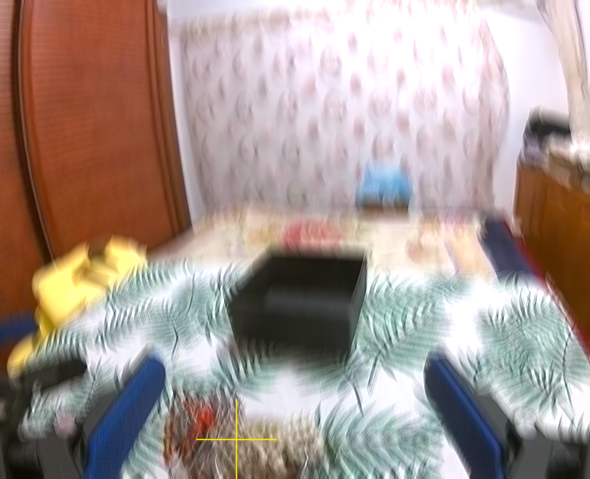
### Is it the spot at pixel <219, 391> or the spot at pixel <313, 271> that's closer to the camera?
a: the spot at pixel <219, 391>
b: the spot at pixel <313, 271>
a

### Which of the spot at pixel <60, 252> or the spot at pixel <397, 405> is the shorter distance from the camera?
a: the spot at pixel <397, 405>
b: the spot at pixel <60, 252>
a

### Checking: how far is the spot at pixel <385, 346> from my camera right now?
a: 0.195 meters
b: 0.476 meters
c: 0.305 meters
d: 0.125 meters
c

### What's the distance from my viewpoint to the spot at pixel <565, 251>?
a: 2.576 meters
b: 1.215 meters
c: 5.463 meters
b

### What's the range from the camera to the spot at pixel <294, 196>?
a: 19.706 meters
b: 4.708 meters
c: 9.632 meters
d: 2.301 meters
d

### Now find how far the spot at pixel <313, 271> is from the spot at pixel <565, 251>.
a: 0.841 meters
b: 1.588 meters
b

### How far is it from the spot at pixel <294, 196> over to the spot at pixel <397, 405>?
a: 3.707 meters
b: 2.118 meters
b

